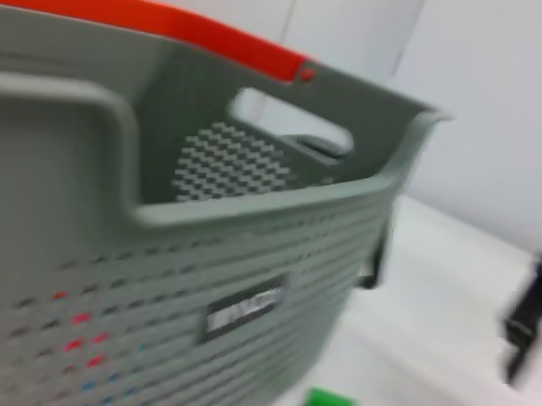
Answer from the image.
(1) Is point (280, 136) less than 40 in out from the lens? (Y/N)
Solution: Y
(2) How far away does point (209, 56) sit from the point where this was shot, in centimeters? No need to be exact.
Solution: 48 cm or so.
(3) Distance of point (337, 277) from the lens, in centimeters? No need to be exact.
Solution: 34 cm.
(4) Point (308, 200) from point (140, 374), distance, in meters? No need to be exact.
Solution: Around 0.09 m, point to point.
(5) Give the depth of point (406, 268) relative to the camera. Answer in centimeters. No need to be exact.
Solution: The camera is 66 cm from point (406, 268).
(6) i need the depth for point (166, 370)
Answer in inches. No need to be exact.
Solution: Somewhere near 9 in.
